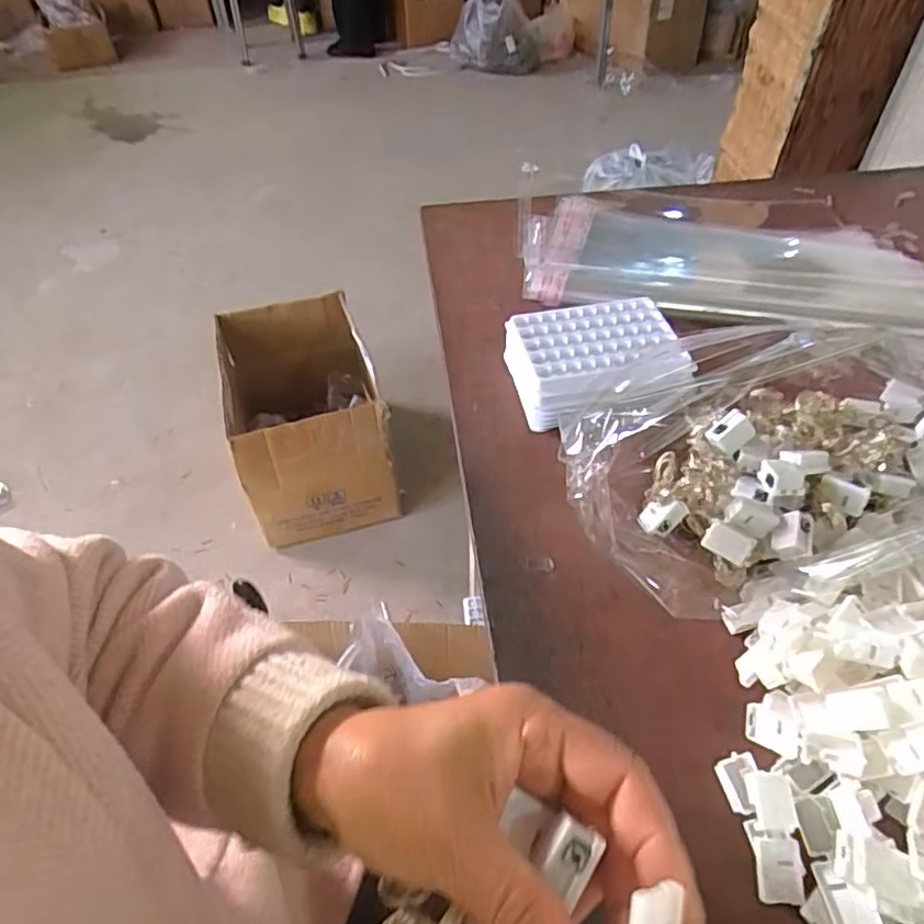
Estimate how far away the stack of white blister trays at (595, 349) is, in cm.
51.6
